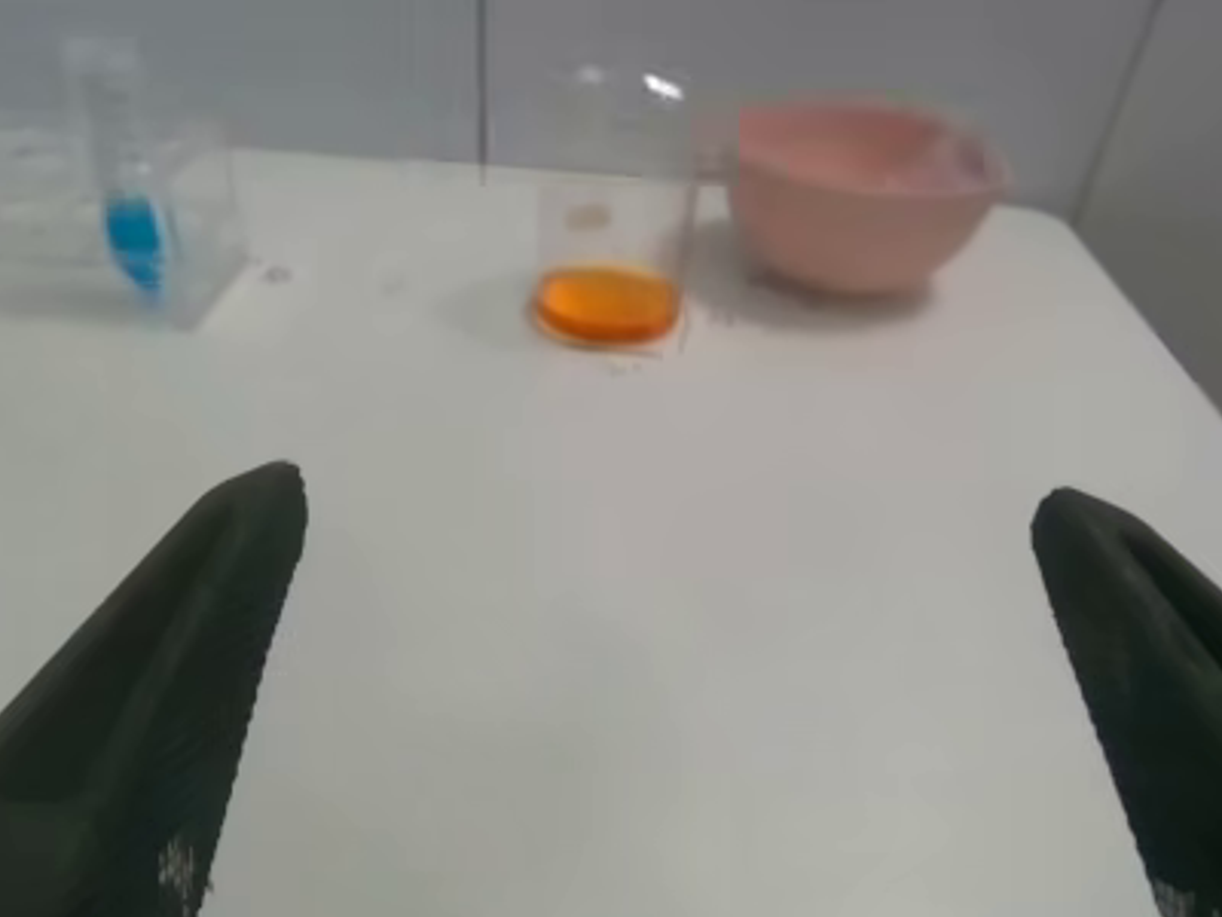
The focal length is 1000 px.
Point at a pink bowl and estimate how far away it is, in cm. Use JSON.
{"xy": [887, 154], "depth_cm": 56.5}
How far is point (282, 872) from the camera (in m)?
0.249
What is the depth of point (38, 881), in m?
0.065
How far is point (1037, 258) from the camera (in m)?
0.589
